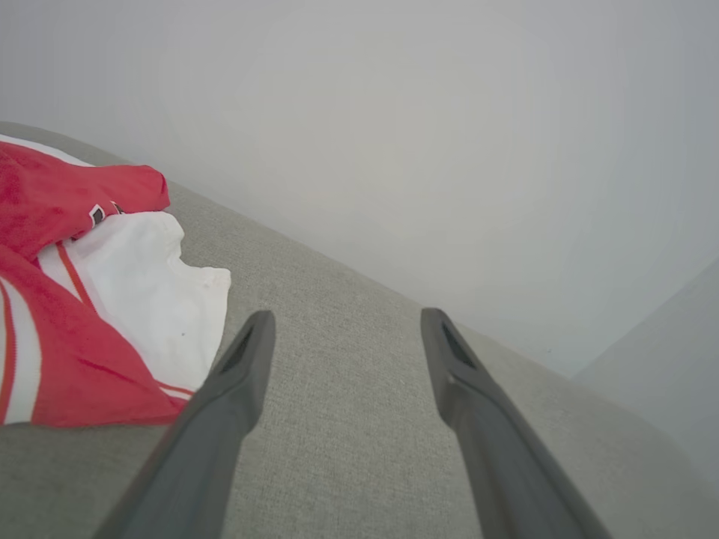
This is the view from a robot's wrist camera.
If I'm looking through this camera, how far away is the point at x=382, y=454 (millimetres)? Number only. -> 229
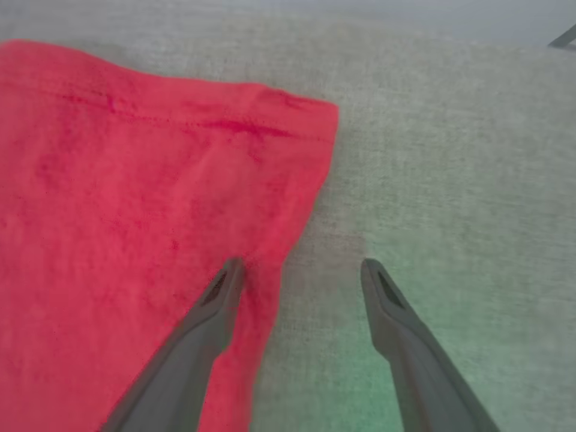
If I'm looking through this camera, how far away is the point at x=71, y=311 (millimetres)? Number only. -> 107
